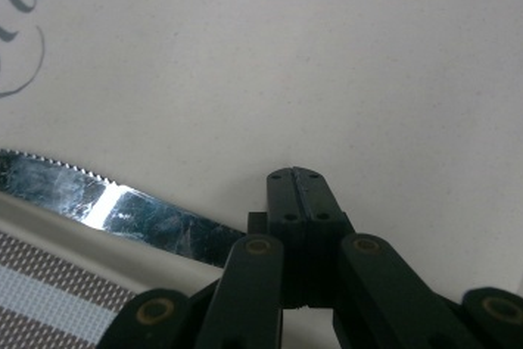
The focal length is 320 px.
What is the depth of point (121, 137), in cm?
10.4
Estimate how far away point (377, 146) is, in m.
0.119
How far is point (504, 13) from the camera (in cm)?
13.0
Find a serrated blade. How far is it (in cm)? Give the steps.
Location: (115, 209)
Endpoints: (87, 224), (104, 178)
Size in pixels = sqrt((104 - 87)**2 + (224 - 178)**2) = 49 px
True size ~ 1.5 cm
Depth = focal length * true size / size in pixels = 320 * 1.5 / 49 = 9.8 cm
